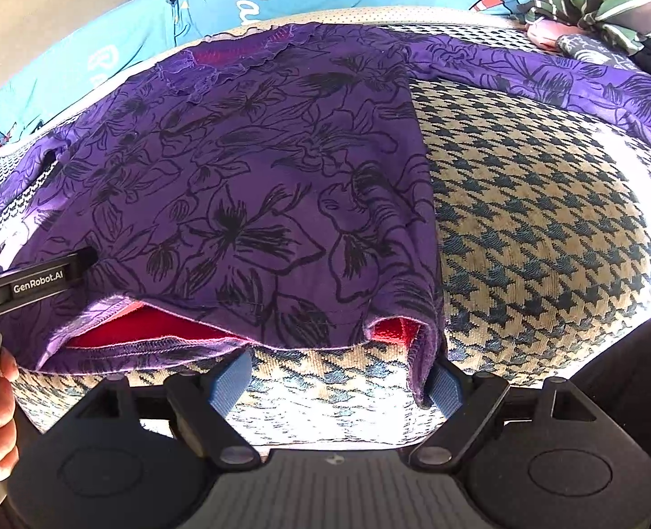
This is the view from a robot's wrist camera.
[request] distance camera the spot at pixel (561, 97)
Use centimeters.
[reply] 25.3 centimeters
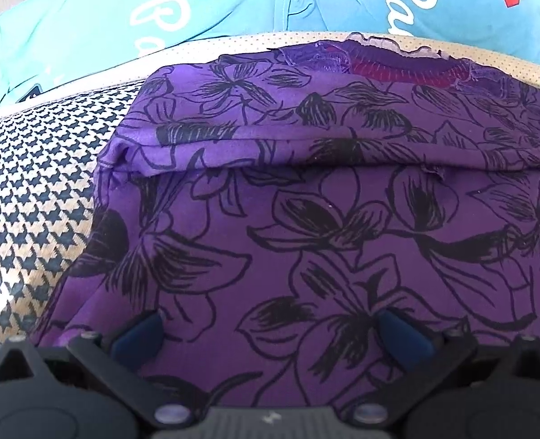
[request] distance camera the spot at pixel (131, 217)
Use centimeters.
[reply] 18.8 centimeters
